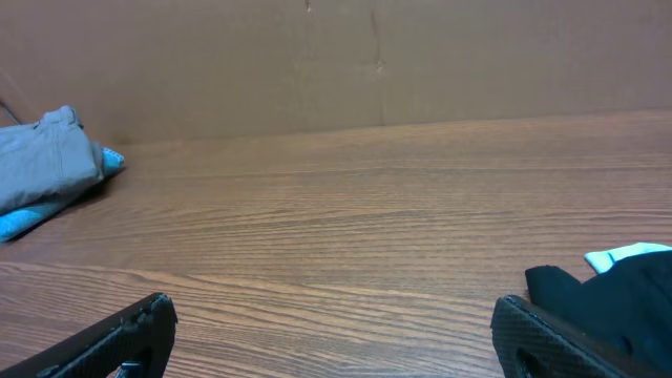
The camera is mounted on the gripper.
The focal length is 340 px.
(1) What's the depth of the point at 391,216 in this frame?
Solution: 0.399 m
(2) Looking at this photo, what's the depth of the point at 395,129?
Solution: 0.600 m
(3) distance from camera to the point at 152,297?
Solution: 0.088 m
(4) Is the point at 57,328 farther from the camera than the point at 82,58, or is it the other way around?
Solution: the point at 82,58
